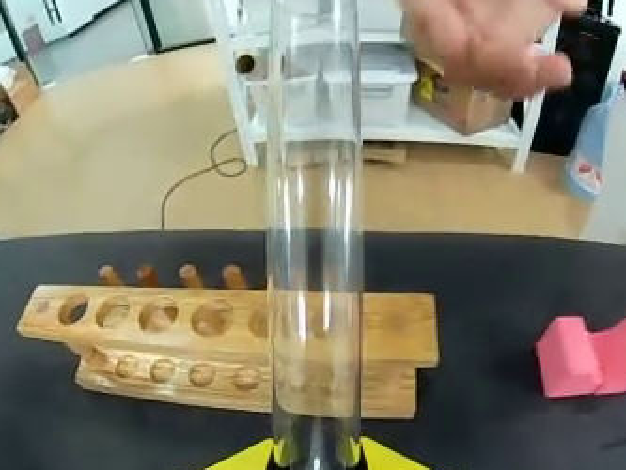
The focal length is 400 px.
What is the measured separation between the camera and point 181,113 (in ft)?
7.060

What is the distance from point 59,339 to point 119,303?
4.5cm

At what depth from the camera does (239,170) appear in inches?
67.27

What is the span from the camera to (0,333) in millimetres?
291

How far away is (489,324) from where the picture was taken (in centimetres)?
25.8

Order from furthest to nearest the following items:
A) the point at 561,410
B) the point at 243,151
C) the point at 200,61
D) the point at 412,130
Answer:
the point at 200,61 > the point at 243,151 > the point at 412,130 > the point at 561,410

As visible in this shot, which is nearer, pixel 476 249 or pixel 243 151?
pixel 476 249

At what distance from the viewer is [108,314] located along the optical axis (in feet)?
0.655

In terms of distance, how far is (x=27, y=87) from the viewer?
9.370 ft

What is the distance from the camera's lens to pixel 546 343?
0.734 ft

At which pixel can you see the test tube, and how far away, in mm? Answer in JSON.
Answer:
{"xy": [316, 296], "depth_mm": 88}

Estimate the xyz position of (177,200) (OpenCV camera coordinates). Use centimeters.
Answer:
(-57.4, -16.0, 162.8)

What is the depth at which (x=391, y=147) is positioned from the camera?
159.9cm

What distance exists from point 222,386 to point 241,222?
50.59 inches

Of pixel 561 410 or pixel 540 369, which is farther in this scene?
pixel 540 369

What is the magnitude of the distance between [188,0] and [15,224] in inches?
90.00

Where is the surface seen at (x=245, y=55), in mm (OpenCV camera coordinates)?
(-238, -640, 1291)

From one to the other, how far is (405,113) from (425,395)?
54.37 inches
